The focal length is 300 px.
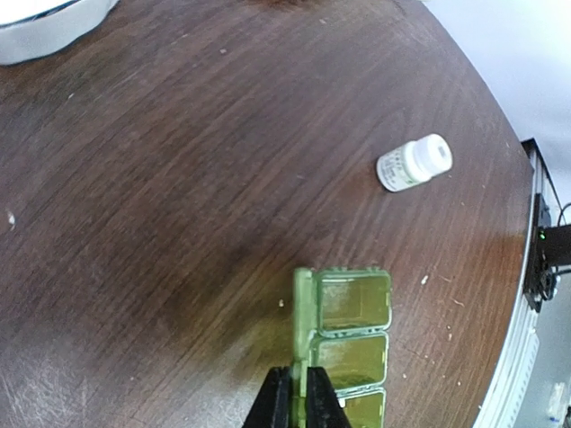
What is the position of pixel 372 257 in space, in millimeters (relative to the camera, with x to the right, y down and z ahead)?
(59, 29, 198)

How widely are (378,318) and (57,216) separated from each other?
15.3 centimetres

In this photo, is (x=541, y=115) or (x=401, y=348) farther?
(x=541, y=115)

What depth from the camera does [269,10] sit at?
20.4 cm

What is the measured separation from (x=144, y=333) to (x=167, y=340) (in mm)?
12

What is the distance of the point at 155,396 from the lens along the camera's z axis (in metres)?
0.123

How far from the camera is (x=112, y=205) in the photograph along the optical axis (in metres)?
0.134

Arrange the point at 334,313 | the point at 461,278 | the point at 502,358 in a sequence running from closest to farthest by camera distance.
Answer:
1. the point at 334,313
2. the point at 461,278
3. the point at 502,358

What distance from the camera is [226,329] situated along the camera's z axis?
0.481 ft

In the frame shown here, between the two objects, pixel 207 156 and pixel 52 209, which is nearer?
pixel 52 209

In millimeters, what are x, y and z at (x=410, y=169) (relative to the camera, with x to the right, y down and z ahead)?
(82, -30, 188)

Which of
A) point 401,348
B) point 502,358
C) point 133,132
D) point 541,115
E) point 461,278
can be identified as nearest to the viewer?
point 133,132

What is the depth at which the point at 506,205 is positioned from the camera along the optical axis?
0.318 metres

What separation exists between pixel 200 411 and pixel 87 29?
0.737 feet

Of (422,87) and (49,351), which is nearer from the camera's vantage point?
(49,351)

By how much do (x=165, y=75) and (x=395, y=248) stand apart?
0.628 feet

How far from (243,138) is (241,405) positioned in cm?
15.1

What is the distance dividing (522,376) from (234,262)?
0.422 metres

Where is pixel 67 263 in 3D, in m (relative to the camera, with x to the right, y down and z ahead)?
(-0.104, 0.022, 0.118)

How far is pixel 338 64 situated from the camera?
223 mm

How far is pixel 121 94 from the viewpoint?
144 mm

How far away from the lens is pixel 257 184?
17.1 centimetres

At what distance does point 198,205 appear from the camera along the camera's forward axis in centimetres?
15.4
